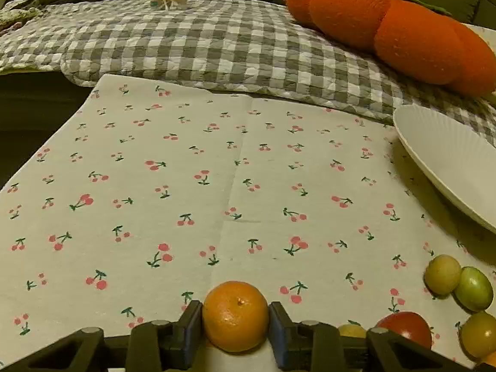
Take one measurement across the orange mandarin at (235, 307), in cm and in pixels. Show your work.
Physical span ≈ 3.5 cm
Edge pixels: (235, 281), (235, 354)
Span in the image = 354 − 281 = 73 px
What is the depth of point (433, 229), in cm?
22.8
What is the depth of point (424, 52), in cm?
29.1
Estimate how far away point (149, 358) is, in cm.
8.0
